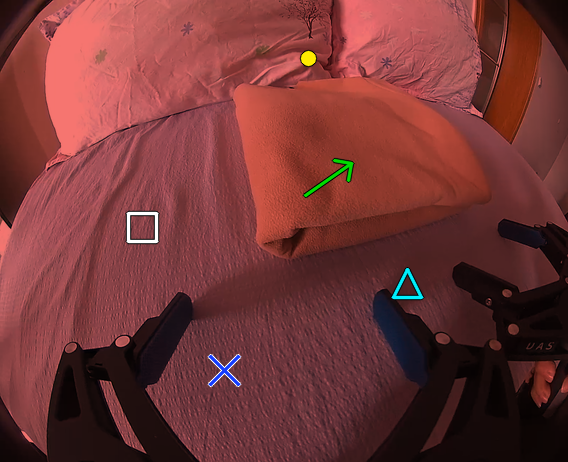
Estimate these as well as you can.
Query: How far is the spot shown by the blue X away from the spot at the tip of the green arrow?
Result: 0.135 m
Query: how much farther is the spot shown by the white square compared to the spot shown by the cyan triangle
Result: 0.026 m
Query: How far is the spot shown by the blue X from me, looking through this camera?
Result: 0.095 m
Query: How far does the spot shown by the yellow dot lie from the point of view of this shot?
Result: 0.264 m
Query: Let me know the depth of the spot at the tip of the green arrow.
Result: 0.120 m
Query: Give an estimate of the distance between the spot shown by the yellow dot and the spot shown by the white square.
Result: 0.332 m
